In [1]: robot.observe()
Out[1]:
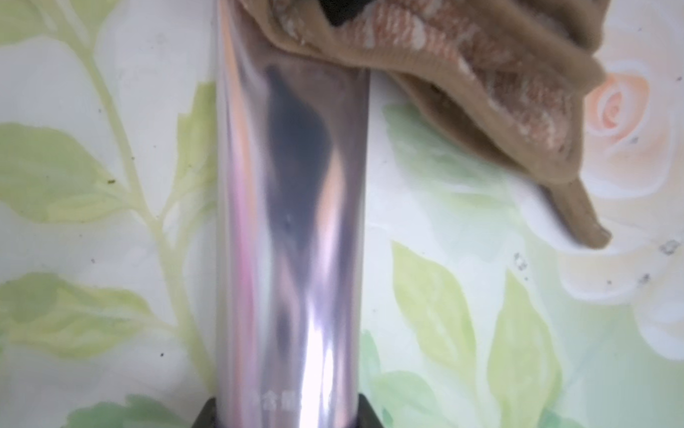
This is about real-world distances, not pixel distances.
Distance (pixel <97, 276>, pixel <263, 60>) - 7.3 cm
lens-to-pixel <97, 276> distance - 8.5 cm
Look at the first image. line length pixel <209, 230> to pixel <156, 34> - 6.0 cm
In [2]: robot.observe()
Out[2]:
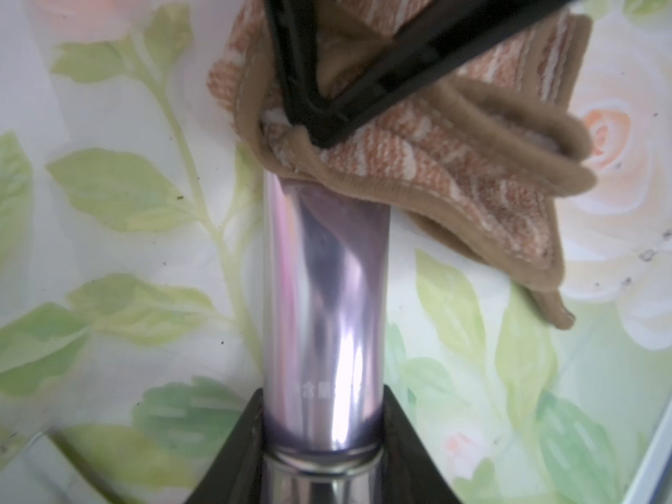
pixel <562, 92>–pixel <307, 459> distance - 12.0 cm
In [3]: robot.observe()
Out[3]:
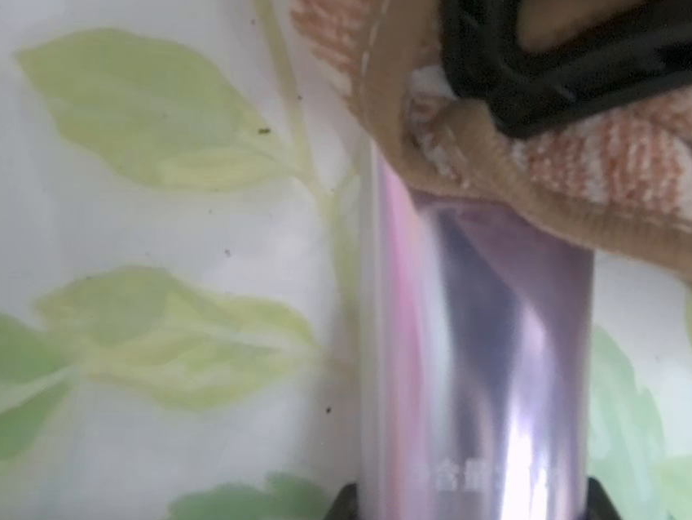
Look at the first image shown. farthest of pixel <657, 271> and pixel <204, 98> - pixel <657, 271>
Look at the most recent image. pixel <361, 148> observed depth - 10.3 cm
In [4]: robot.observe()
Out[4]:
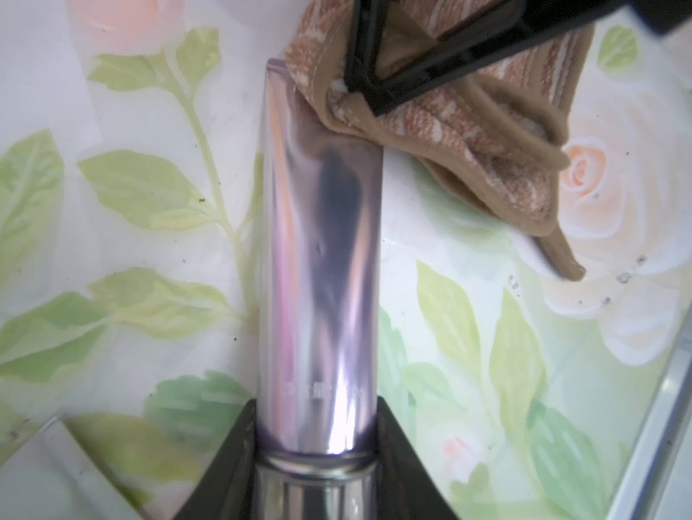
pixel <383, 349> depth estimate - 11.3 cm
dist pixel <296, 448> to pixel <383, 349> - 5.0 cm
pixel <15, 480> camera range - 7.8 cm
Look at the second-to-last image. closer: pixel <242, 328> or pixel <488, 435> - pixel <488, 435>
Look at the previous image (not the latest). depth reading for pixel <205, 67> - 11.0 cm
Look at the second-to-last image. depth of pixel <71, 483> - 10.5 cm
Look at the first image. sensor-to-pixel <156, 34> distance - 9.9 cm
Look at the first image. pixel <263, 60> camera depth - 9.0 cm
